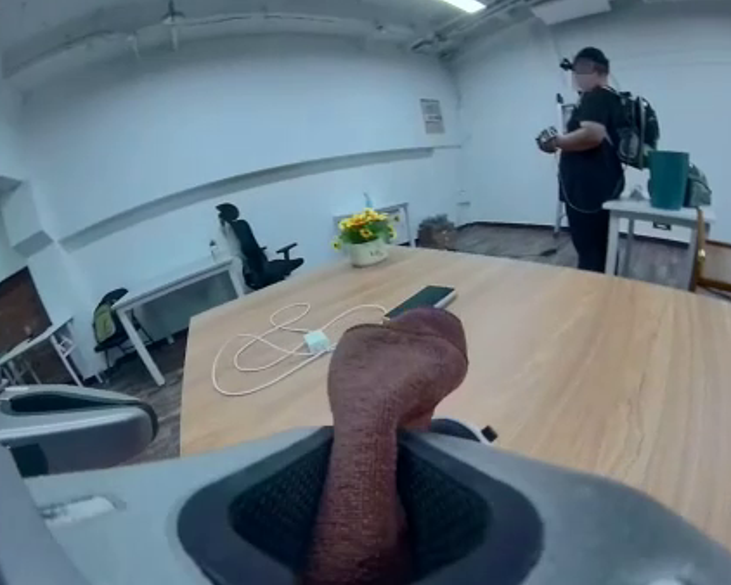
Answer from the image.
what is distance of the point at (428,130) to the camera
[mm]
About 3518 mm from the camera.
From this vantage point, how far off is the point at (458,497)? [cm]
Around 6.0 cm.
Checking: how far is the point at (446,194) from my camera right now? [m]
It's about 3.961 m away.
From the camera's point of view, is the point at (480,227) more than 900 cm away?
Nope.
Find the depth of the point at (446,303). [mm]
Depth: 485 mm.
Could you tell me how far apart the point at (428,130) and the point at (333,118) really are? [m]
Looks like 1.562 m.
